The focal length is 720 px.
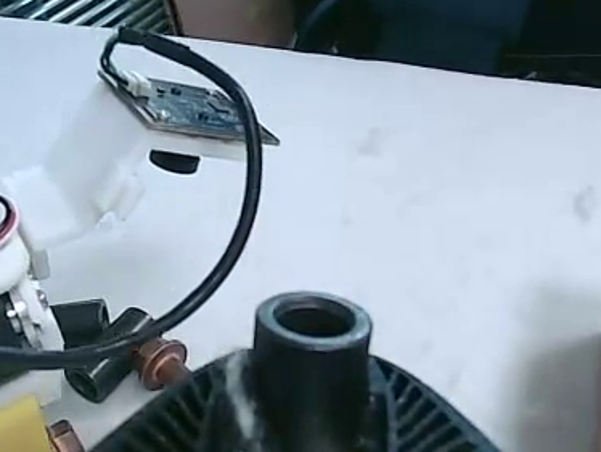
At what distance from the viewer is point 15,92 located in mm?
513

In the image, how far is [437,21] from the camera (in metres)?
0.628

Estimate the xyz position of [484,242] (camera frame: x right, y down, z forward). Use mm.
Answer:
(89, 8, 347)

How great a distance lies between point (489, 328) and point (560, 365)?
0.032 m

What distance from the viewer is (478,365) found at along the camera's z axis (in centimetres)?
28.2

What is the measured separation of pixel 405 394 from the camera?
0.119m

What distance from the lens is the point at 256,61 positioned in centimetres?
51.9

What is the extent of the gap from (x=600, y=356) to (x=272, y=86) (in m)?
0.290

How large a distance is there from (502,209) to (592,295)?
0.073 metres

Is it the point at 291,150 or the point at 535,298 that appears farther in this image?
the point at 291,150

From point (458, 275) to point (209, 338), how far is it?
115 millimetres

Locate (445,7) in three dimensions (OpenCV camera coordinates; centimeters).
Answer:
(12.3, -18.5, 61.7)

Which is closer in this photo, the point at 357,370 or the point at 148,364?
the point at 357,370

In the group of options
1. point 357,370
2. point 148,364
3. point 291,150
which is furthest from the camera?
point 291,150

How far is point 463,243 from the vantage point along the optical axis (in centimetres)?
34.7

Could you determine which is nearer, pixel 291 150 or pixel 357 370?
pixel 357 370

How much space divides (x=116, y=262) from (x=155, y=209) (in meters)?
0.045

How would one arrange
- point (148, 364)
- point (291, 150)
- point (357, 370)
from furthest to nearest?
point (291, 150)
point (148, 364)
point (357, 370)

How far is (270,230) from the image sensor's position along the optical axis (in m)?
0.368

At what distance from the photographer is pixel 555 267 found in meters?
0.329

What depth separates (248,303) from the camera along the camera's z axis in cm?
32.7

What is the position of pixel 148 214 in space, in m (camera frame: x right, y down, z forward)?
(-0.081, -0.006, 0.392)

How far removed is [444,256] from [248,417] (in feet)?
0.765
